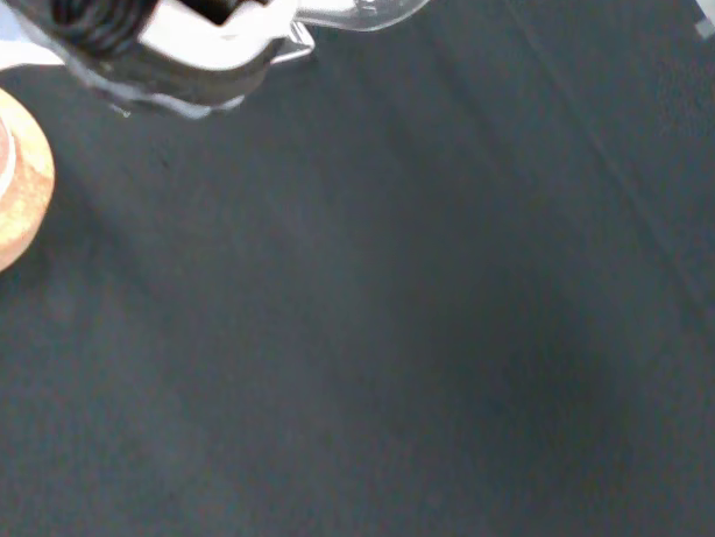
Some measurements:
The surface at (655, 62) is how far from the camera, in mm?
629 mm
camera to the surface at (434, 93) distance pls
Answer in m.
0.454 m
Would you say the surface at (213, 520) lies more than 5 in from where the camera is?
Yes
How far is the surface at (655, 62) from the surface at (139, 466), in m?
0.555 m
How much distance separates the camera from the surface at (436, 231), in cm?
41.2 cm
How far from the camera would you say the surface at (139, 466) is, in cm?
27.9 cm
